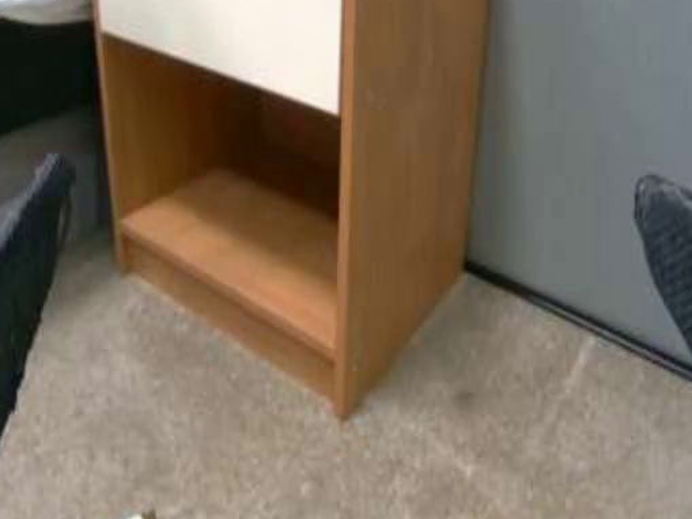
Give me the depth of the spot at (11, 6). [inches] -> 27.9 in.
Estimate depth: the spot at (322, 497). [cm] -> 66.6 cm, roughly.
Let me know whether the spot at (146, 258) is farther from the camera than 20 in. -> Yes.
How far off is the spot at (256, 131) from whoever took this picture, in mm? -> Maybe 1086 mm.
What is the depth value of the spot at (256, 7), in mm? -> Maybe 629 mm.
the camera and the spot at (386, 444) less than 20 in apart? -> No.
